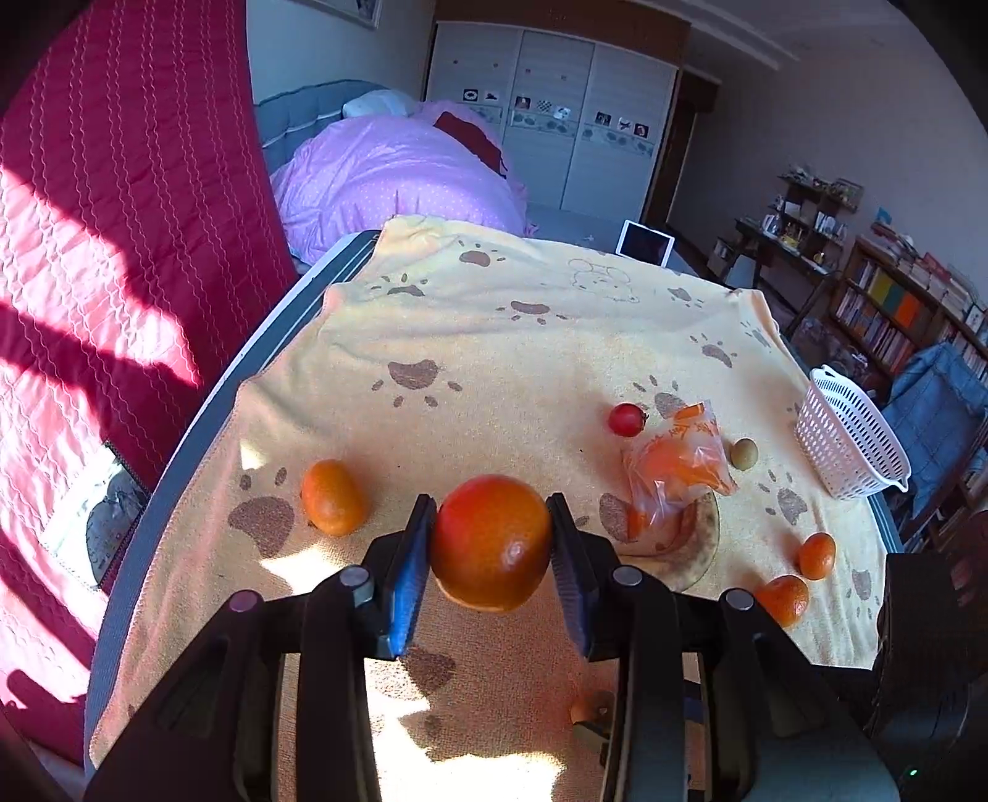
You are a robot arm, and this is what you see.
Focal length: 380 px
- Edge to edge, how wide is the large orange at [492, 538] in mm? Format: JSON
- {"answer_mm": 34}
- distance from the small orange at [334, 502] to the small round brown fruit at [742, 452] in mm? Format: JSON
- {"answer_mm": 323}
- I want to know how far the large orange at [492, 538] is from the camera. Measure in mm. Format: JSON
- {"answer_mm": 98}
